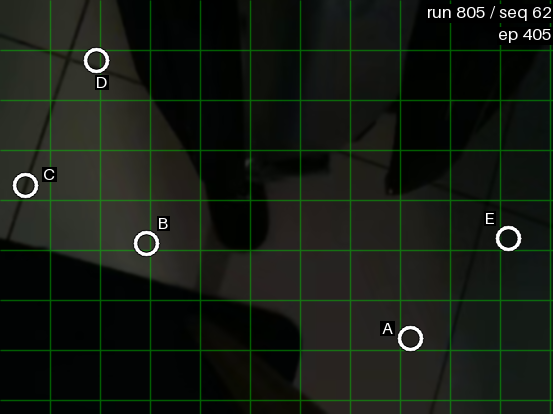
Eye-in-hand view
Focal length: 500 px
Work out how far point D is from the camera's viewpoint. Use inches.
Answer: 24.8 inches.
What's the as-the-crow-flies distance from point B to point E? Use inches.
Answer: 19.4 inches.
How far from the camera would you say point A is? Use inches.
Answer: 26.2 inches.
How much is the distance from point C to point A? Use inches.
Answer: 21.0 inches.
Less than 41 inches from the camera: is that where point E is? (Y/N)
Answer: Y.
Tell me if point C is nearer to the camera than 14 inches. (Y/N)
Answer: N.
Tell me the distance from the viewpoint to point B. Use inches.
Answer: 24.5 inches.
